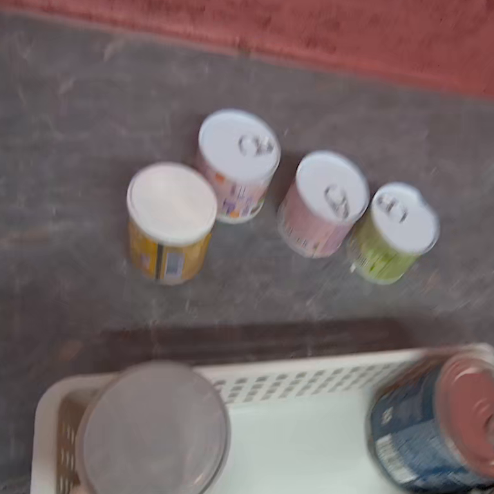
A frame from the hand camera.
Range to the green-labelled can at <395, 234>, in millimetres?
~422 millimetres
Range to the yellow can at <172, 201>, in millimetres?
~333 millimetres
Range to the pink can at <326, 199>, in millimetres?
~410 millimetres
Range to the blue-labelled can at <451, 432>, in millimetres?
~291 millimetres
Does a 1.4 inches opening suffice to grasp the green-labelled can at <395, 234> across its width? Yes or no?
no
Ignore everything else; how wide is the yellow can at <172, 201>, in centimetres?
~6.1 centimetres
